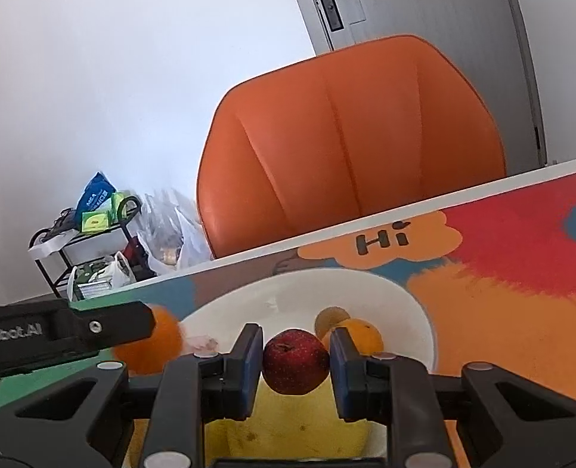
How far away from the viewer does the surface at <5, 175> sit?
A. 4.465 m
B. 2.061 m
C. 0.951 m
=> B.
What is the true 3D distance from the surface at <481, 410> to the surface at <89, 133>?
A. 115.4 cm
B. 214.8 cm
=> B.
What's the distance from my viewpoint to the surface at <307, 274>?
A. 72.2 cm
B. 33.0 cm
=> B.
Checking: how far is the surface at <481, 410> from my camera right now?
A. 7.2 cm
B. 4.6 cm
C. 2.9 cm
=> A.
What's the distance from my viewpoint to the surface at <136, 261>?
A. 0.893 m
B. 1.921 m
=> B.
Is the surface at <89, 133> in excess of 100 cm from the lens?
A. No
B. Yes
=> B.
